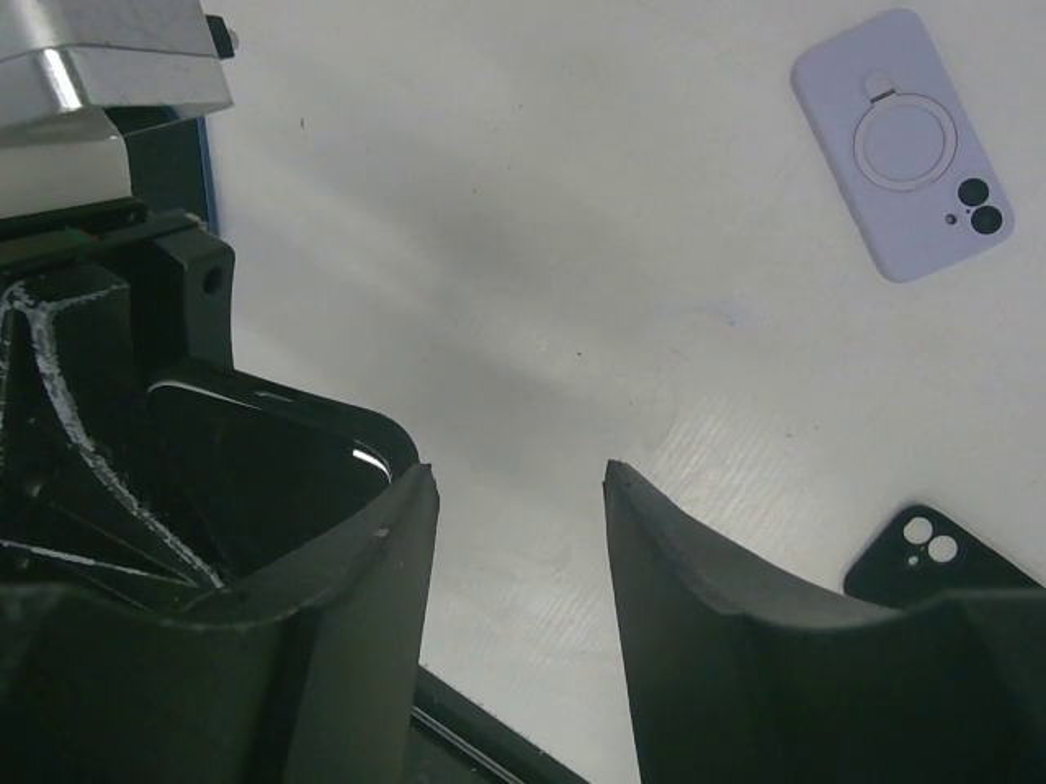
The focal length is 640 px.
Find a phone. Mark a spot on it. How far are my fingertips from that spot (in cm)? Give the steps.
Where the fingertips would meet: at (519, 475), depth ≈ 14.9 cm
Phone: at (906, 155), depth ≈ 37.0 cm
Ahead = object depth − fingertip depth = 37.0 − 14.9 = 22.1 cm
Right of the fingertips ≈ 22.5 cm
Down from the fingertips ≈ -16.1 cm
Distance = √(ahead² + right² + down²) = √(22.1² + 22.5² + (-16.1)²) = 35.4 cm
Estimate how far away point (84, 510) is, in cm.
16.4
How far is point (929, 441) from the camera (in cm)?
37.9
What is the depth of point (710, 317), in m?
0.396
